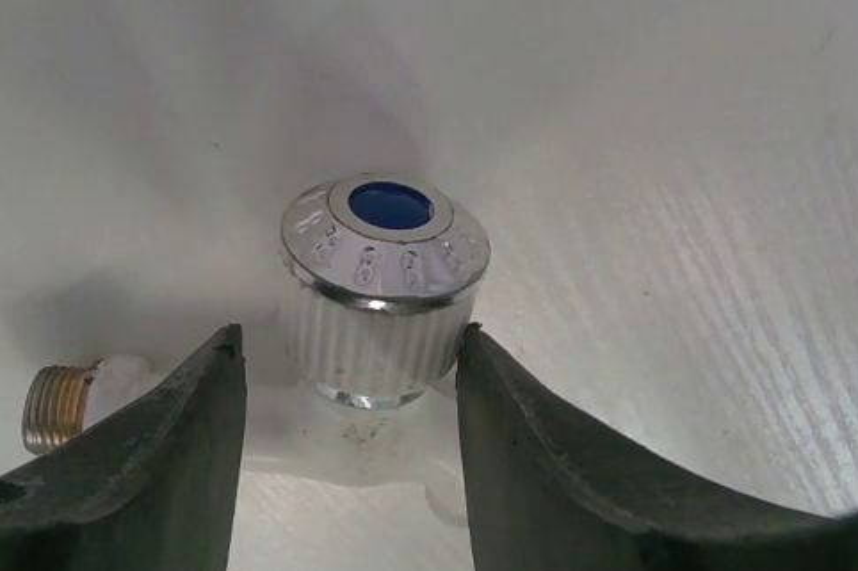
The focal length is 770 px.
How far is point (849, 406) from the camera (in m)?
0.187
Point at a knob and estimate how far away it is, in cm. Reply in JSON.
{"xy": [383, 244], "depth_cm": 12.5}
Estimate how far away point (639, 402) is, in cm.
18.7
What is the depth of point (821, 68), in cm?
14.9
